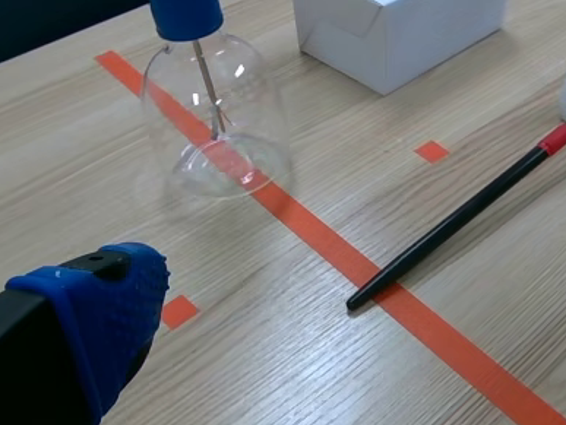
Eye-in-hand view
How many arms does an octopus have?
An octopus has eight arms.
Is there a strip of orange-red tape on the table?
Yes, a long strip of orange-red tape runs across the table.
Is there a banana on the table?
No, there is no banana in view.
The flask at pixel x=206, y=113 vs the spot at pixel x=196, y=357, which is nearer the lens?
The spot at pixel x=196, y=357.
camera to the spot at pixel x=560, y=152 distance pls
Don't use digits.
Four hundred five millimetres.
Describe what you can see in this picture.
A wooden-looking table holds a clear rounded container with a blue top, a white box, a long black stick with a red section, and orange-red tape markings, with a blue and black gripper part at the lower left.
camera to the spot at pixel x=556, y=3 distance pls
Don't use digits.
Five hundred sixty millimetres.
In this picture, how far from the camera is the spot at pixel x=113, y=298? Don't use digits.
Ninety-eight millimetres.
